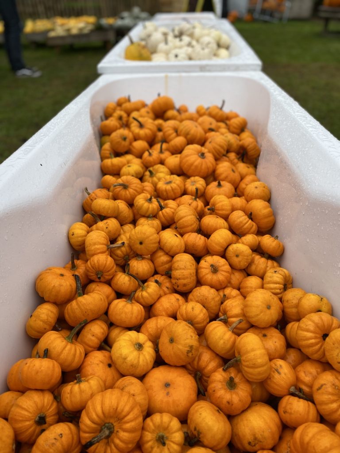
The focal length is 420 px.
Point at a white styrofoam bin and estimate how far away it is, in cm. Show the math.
Location: (231, 63)
Opposite edges: (99, 61), (253, 51)
Size in pixels = √((253 - 99)² + (61 - 51)²) = 154 px
True size ≈ 70.0 cm
Distance from the camera = focal length × true size / size in pixels = 420 × 70.0 / 154 = 190.9 cm
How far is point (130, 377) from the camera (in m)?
0.92
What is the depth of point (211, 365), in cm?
97.7
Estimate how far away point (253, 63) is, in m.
1.85
